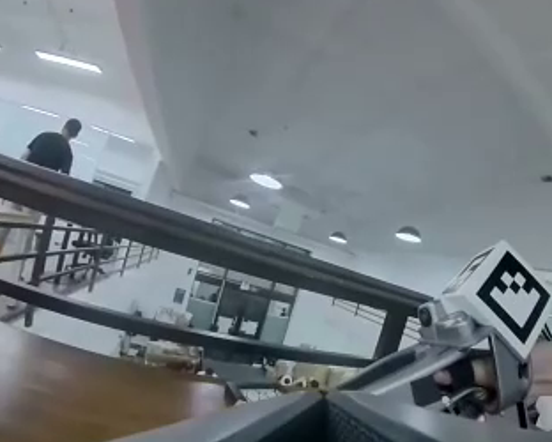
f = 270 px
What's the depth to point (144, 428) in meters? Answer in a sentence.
The range from the camera to point (144, 428) is 0.26 metres.
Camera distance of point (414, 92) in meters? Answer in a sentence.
Measured from the camera, point (414, 92) is 2.66 metres away.
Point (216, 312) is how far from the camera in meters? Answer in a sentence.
Point (216, 312) sits 7.09 metres from the camera.
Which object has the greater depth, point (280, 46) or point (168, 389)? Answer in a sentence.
Between point (280, 46) and point (168, 389), the object deeper in the scene is point (280, 46).
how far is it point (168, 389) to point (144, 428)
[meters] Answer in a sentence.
Going straight from point (168, 389) to point (144, 428) covers 0.11 metres.
